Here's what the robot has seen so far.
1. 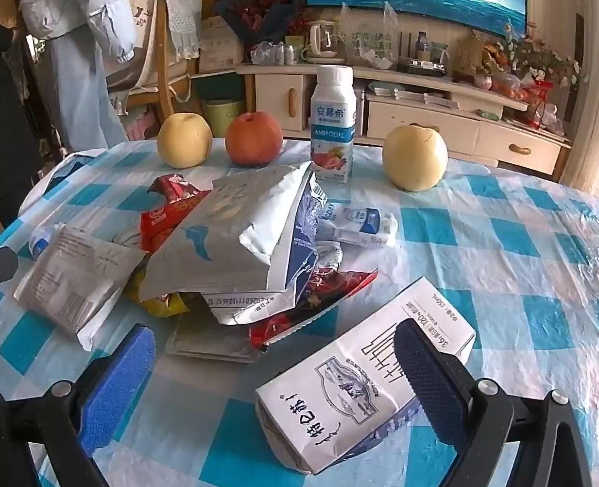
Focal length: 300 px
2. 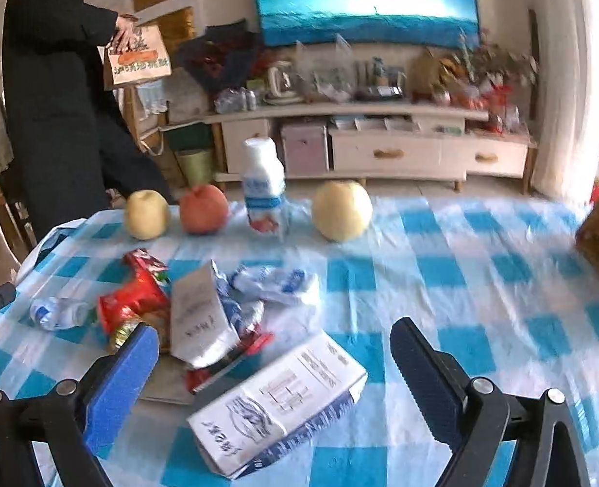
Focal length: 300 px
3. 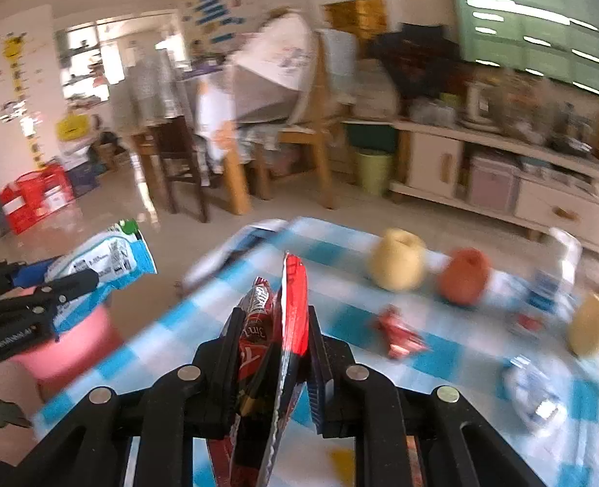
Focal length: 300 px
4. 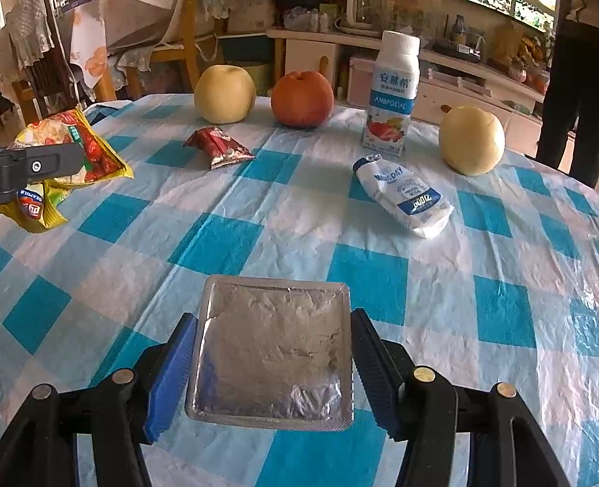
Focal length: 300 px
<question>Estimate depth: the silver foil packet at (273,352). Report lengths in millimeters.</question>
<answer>~108 mm</answer>
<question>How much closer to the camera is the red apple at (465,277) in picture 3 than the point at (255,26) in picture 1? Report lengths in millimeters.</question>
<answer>805 mm</answer>
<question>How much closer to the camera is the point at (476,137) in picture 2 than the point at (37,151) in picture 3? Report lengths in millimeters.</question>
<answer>848 mm</answer>
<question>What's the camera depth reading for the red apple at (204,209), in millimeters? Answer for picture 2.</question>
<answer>~409 mm</answer>
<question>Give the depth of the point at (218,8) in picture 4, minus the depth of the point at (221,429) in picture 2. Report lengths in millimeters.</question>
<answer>879 mm</answer>
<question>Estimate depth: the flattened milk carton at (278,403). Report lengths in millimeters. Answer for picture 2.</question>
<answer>~179 mm</answer>
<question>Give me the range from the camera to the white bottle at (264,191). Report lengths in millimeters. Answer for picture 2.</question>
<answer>~363 mm</answer>
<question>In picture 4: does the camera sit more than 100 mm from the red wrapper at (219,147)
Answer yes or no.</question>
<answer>yes</answer>
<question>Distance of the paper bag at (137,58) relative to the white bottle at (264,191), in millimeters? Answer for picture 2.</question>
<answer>~654 mm</answer>
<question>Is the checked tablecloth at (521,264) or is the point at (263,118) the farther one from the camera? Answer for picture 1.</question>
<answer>the point at (263,118)</answer>
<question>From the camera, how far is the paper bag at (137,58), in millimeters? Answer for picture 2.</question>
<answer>~619 mm</answer>
